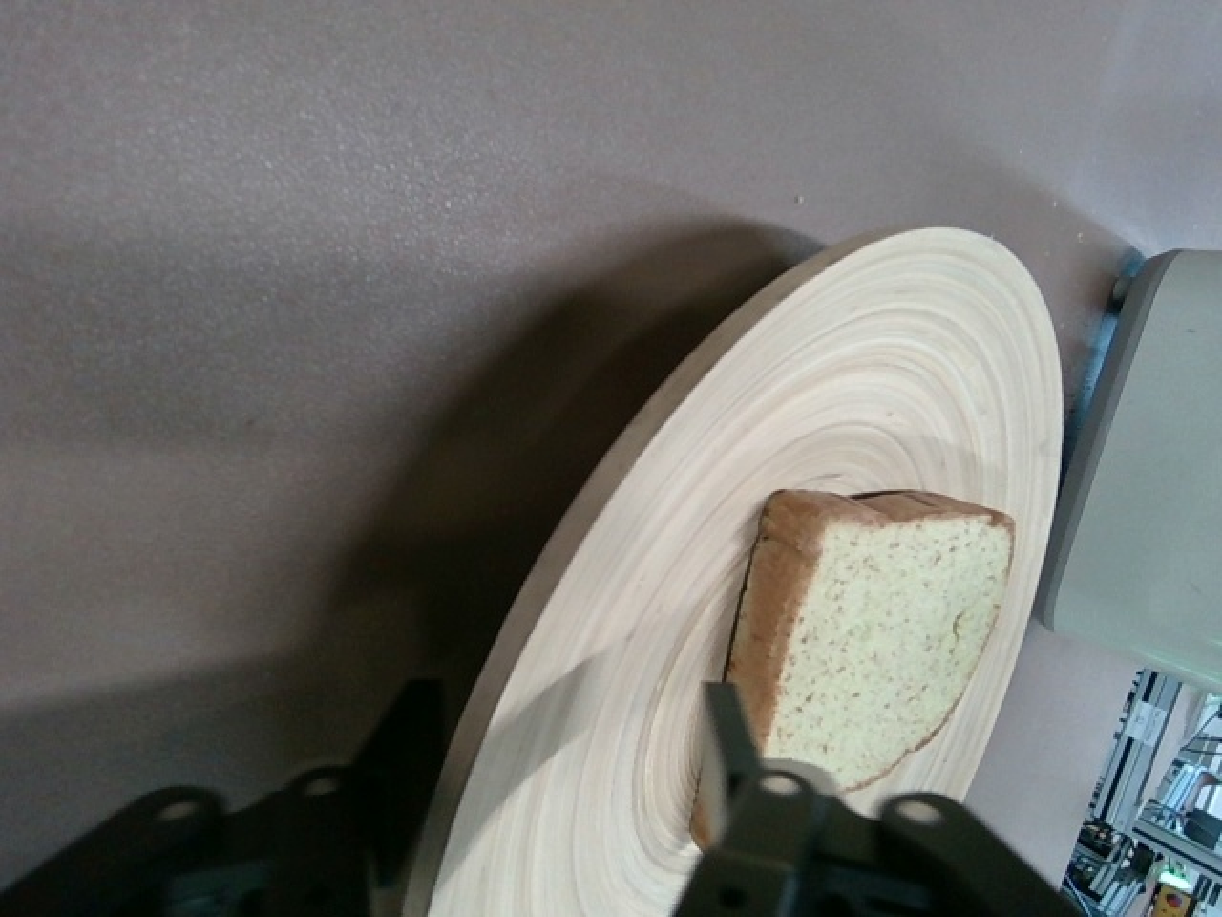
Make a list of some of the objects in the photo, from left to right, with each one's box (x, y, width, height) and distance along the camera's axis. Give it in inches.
1. round wooden plate: [407, 229, 655, 688], 8.4 in
2. bread slice: [726, 491, 288, 300], 8.3 in

